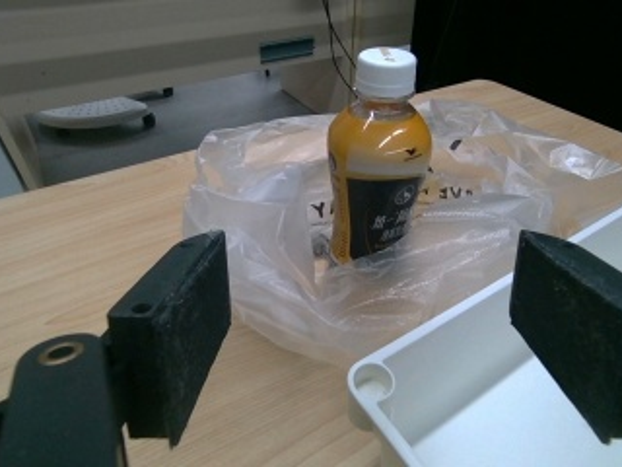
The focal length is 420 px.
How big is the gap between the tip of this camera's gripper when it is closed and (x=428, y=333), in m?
0.088

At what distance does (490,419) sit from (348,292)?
12.0 cm

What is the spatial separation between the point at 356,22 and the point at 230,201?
1548mm

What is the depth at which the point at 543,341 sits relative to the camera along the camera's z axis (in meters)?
0.088

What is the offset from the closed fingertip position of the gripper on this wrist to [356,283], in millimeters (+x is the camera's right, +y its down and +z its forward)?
(8, 16, 88)

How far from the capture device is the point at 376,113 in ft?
0.704

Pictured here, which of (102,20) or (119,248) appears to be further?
(102,20)

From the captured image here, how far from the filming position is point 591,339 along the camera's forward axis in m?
0.073

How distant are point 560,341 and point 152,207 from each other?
14.51 inches

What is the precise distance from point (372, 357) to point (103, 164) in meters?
1.663

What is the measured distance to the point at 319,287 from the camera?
8.36 inches

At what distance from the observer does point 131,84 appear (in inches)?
51.36

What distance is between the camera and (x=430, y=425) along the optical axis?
0.227 meters

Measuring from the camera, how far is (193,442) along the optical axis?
0.748ft

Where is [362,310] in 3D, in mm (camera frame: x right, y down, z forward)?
(23, 34, 187)

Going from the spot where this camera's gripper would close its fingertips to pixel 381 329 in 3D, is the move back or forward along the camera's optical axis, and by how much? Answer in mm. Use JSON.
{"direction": "forward", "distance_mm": 70}

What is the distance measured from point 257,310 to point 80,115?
1.789 metres

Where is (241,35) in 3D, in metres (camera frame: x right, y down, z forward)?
(-0.225, -0.646, 1.386)

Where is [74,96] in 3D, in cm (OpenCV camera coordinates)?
(-68.6, -39.9, 124.7)

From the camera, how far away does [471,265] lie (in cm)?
20.0

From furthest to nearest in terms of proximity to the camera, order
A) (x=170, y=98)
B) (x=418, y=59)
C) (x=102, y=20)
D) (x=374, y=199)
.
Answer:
(x=170, y=98) > (x=418, y=59) > (x=102, y=20) > (x=374, y=199)

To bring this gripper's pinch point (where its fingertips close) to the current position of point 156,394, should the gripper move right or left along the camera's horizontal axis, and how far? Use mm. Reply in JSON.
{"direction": "left", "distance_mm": 39}

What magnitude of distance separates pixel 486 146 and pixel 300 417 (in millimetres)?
266

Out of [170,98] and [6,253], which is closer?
[6,253]

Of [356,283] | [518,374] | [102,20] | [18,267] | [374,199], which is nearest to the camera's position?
[356,283]

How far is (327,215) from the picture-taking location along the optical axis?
0.345 meters

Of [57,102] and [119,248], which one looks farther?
[57,102]
